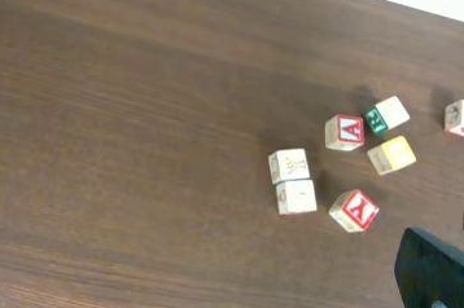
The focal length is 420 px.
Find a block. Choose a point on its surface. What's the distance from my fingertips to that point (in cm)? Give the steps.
Where the fingertips would meet: pixel (190, 254), depth ≈ 9.5 cm
Block: pixel (390, 155), depth ≈ 44.7 cm
Ahead = object depth − fingertip depth = 44.7 − 9.5 = 35.2 cm
Right of the fingertips ≈ 21.0 cm
Down from the fingertips ≈ 2.0 cm
Distance = √(ahead² + right² + down²) = √(35.2² + 21.0² + 2.0²) = 41.0 cm
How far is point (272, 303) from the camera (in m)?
0.408
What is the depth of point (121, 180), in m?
0.429
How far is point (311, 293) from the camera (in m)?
0.417
